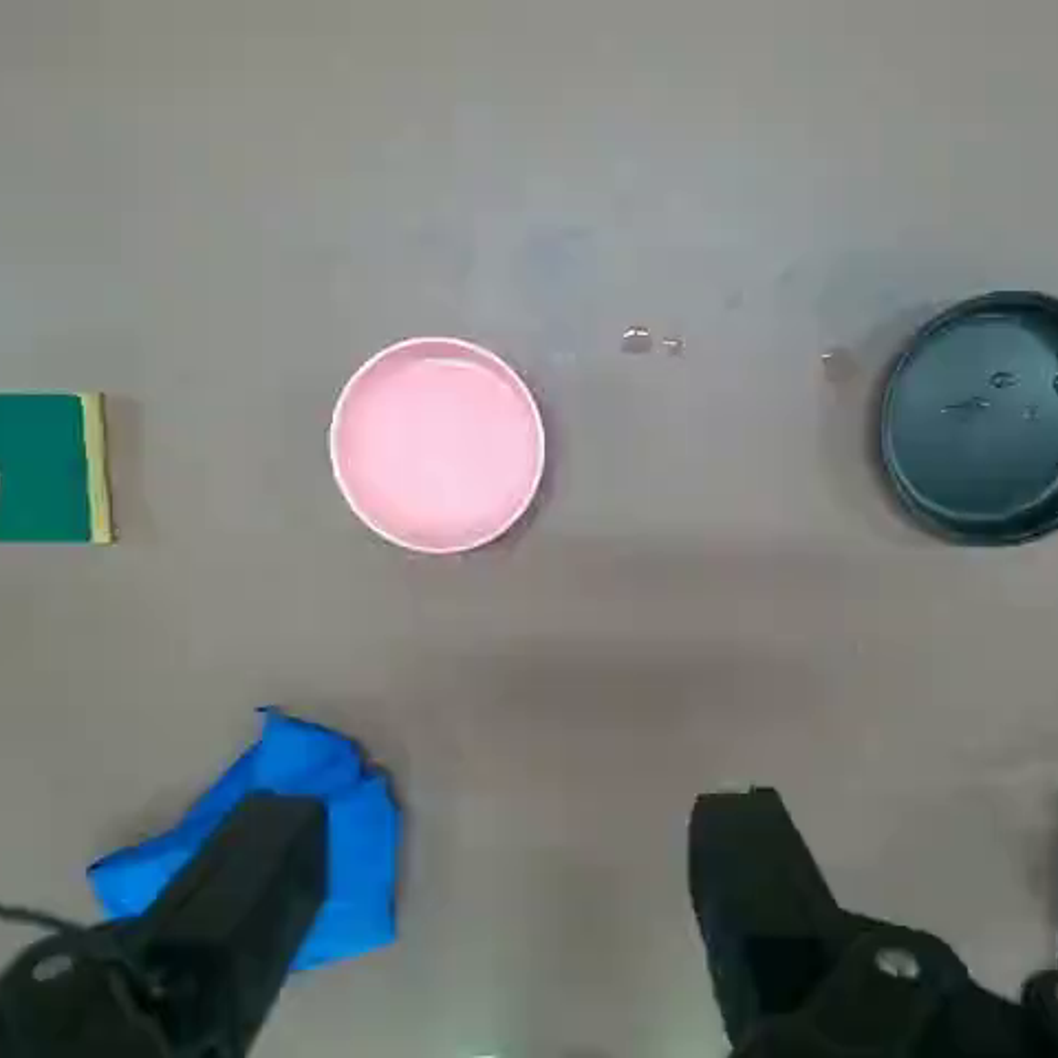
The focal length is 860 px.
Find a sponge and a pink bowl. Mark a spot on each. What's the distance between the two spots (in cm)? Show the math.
Sponge: pixel (51, 468), depth ~ 57.4 cm
Pink bowl: pixel (437, 444), depth ~ 56.8 cm
Offset in the image plane ~ 26.4 cm
Depth offset = 57.4 - 56.8 = 0.6 cm
Total distance = sqrt(offset in the image plane**2 + depth offset**2) = sqrt(26.4**2 + 0.6**2) = 26.4 cm
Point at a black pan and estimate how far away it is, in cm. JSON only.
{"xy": [1001, 422], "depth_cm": 57.3}
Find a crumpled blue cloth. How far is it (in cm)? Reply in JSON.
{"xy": [362, 867], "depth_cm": 59.9}
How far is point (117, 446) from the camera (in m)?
0.592
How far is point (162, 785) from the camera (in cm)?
63.8
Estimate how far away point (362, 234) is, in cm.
56.3
